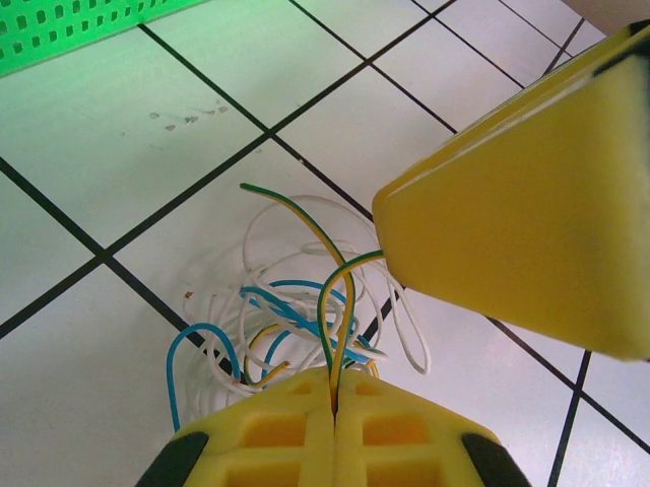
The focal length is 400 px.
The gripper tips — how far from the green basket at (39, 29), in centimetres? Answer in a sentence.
The distance separating the green basket from the fingertips is 18.2 cm.

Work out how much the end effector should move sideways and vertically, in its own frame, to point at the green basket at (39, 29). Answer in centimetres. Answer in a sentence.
The in-plane displacement from the gripper axis to the green basket at (39, 29) amounts to 11.8 cm left and 7.9 cm up.

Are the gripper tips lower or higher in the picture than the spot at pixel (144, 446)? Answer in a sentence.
The gripper tips are higher in the picture.

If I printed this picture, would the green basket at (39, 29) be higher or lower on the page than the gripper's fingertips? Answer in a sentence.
The green basket at (39, 29) is higher in the picture.

